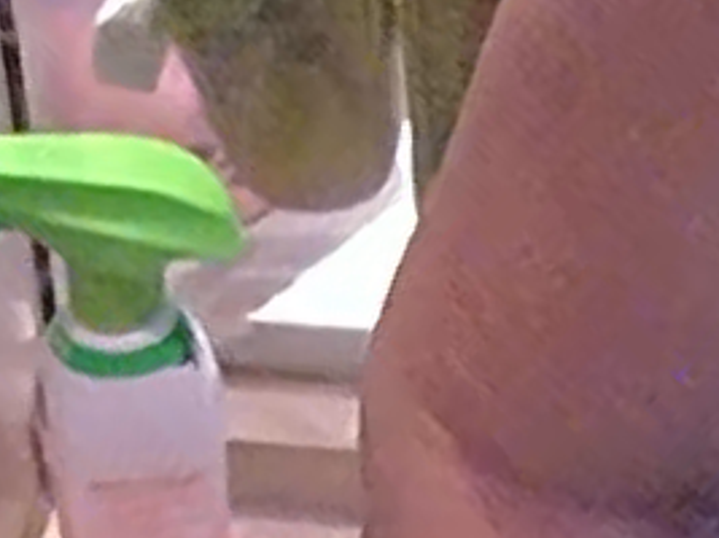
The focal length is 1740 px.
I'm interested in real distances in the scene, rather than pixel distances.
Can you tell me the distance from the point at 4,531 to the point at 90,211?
0.236 meters

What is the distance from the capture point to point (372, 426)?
31.9 centimetres

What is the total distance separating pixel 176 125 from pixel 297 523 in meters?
0.184

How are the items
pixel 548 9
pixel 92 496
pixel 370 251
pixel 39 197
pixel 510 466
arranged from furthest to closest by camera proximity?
pixel 370 251 > pixel 92 496 > pixel 39 197 > pixel 510 466 > pixel 548 9

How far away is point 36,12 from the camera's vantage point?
69.4 cm

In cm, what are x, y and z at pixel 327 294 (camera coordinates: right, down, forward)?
(-1.5, 1.2, 82.3)

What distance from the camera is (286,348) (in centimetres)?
74.5

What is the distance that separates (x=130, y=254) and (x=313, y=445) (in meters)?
0.170

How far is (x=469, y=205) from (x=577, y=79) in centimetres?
4.1

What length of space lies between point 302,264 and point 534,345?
1.737 ft

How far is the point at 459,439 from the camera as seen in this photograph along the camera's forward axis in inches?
11.75

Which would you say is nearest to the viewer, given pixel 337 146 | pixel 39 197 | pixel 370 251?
pixel 39 197

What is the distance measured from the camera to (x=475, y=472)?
297 millimetres

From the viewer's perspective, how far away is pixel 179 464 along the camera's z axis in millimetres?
579

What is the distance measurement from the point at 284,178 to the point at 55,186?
0.529 feet

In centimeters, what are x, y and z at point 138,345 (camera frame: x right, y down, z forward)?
(-7.2, 2.5, 56.7)

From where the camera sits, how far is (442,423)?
301mm

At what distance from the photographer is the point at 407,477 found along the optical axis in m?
0.313

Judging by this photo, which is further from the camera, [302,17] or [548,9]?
[302,17]

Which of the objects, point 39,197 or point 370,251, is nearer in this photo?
point 39,197

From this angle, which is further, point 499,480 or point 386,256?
point 386,256

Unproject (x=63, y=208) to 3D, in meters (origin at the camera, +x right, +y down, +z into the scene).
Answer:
(-0.089, -0.018, 0.528)

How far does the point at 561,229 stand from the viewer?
0.922 ft
